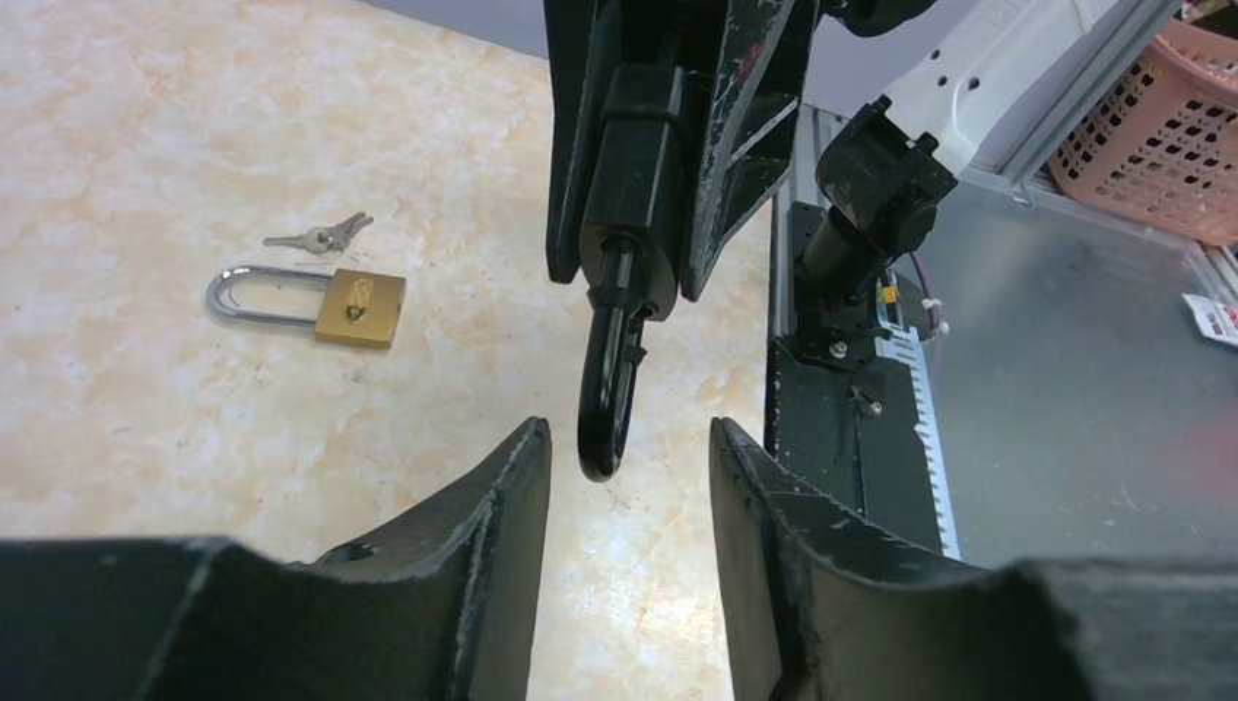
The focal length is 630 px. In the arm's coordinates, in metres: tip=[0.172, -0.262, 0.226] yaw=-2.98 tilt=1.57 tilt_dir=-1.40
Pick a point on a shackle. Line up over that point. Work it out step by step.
Shackle: at (606, 393)
Where the gripper would land: (629, 432)
Gap right in the image: about -0.008 m
Gap up in the image: about 0.001 m
Image right, in the arm's axes = (cos(yaw), sin(yaw)) = (cos(-2.98), sin(-2.98)) = (-0.987, -0.161)
Image up, in the arm's axes = (-sin(yaw), cos(yaw)) = (0.161, -0.987)
Move = gap right * image right + gap up * image up = -0.008 * (-0.987, -0.161) + 0.001 * (0.161, -0.987) = (0.008, 0.000) m
New position = tip + move = (0.172, -0.262) + (0.008, 0.000) = (0.180, -0.262) m
Length of the move = sqrt(0.008^2 + 0.000^2) = 0.008 m
Lined up already (within 0.02 m)? 0.008 < 0.02, so yes
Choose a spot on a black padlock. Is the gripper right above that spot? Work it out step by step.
Black padlock: at (637, 174)
Where the gripper would land: (629, 432)
Gap right in the image: about -0.007 m
Gap up in the image: about 0.047 m
Image right, in the arm's axes = (cos(yaw), sin(yaw)) = (cos(-2.98), sin(-2.98)) = (-0.987, -0.161)
Image up, in the arm's axes = (-sin(yaw), cos(yaw)) = (0.161, -0.987)
Move = gap right * image right + gap up * image up = -0.007 * (-0.987, -0.161) + 0.047 * (0.161, -0.987) = (0.014, -0.045) m
New position = tip + move = (0.172, -0.262) + (0.014, -0.045) = (0.186, -0.307) m
Length of the move = sqrt(0.014^2 + (-0.045)^2) = 0.047 m
Lined up (within 0.02 m)? 0.047 >= 0.02, so no
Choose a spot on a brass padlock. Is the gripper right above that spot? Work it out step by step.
Brass padlock: at (359, 307)
Where the gripper would land: (629, 432)
Gap right in the image: about -0.142 m
Gap up in the image: about 0.199 m
Image right, in the arm's axes = (cos(yaw), sin(yaw)) = (cos(-2.98), sin(-2.98)) = (-0.987, -0.161)
Image up, in the arm's axes = (-sin(yaw), cos(yaw)) = (0.161, -0.987)
Move = gap right * image right + gap up * image up = -0.142 * (-0.987, -0.161) + 0.199 * (0.161, -0.987) = (0.172, -0.174) m
New position = tip + move = (0.172, -0.262) + (0.172, -0.174) = (0.344, -0.436) m
Length of the move = sqrt(0.172^2 + (-0.174)^2) = 0.245 m
Lined up (within 0.02 m)? 0.245 >= 0.02, so no
